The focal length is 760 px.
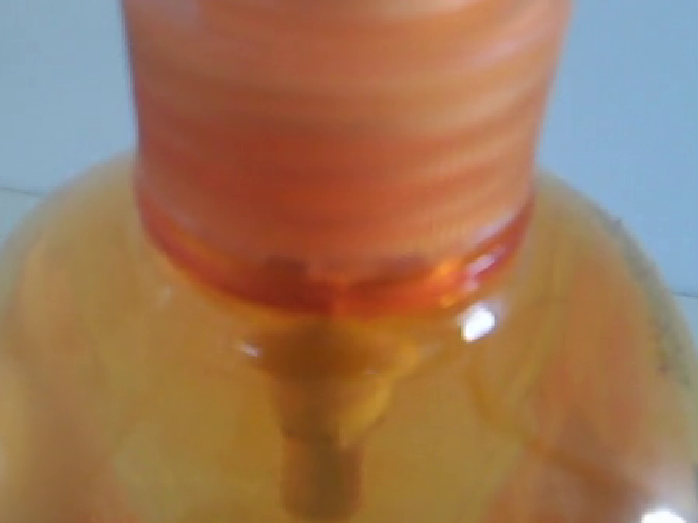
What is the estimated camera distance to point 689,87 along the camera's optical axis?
349 mm

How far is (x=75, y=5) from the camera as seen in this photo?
356 mm

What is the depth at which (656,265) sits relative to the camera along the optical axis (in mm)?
432

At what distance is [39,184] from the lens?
0.450 meters

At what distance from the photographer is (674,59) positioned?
340 mm

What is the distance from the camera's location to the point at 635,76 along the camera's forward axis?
0.348 m

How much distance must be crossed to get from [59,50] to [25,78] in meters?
0.031

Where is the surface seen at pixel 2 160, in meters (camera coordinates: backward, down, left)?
(-0.439, -0.059, 0.203)

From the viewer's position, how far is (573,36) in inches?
13.38

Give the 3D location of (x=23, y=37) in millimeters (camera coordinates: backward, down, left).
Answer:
(-374, -112, 162)

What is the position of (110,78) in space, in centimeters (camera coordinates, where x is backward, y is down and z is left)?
(-38.3, -9.4, 12.2)

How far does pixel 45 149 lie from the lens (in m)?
0.427

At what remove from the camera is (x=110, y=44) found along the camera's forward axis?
1.210 ft
